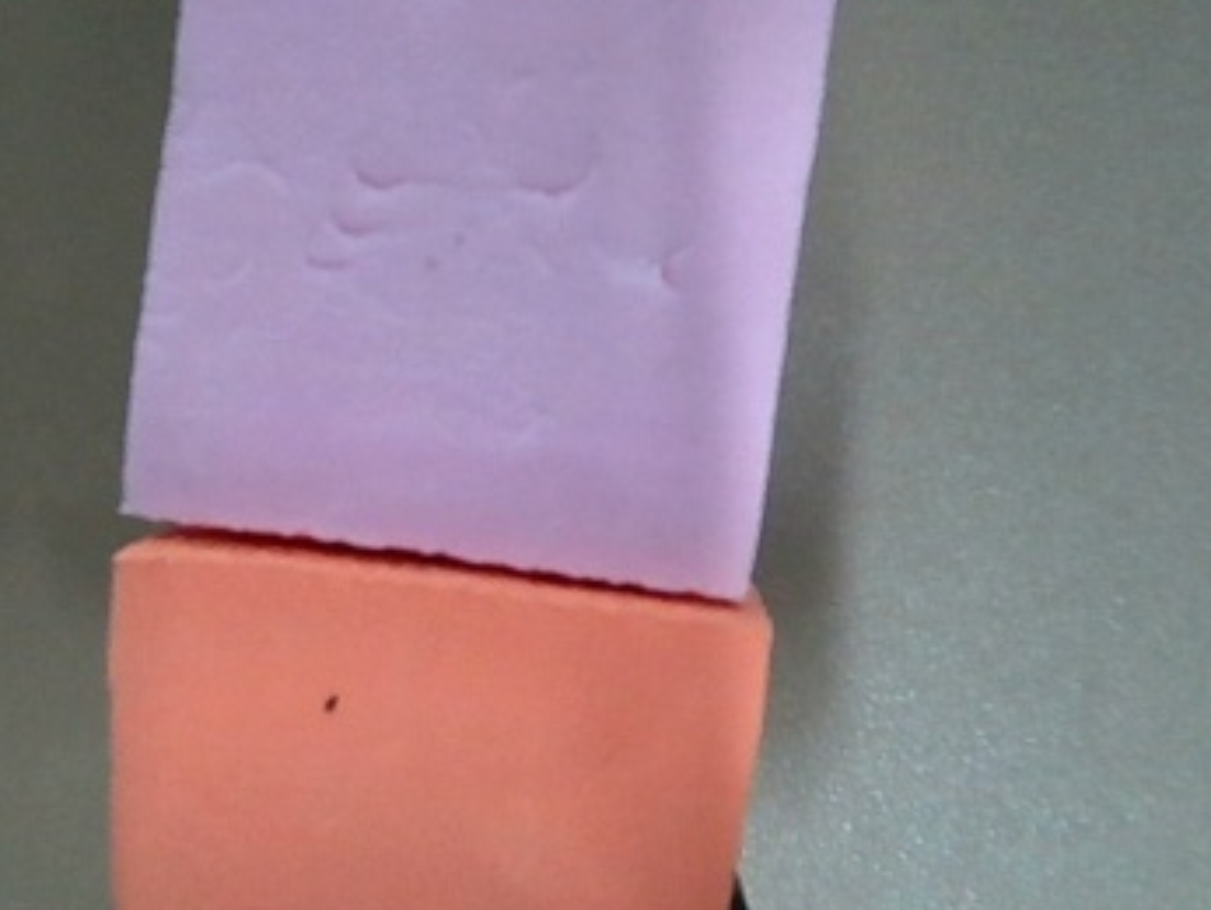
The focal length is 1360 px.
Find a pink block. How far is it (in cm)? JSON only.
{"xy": [495, 134], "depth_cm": 12.3}
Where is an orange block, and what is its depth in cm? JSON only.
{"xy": [432, 799], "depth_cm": 11.9}
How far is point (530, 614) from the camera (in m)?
0.12
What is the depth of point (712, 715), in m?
0.12
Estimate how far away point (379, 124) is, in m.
0.12
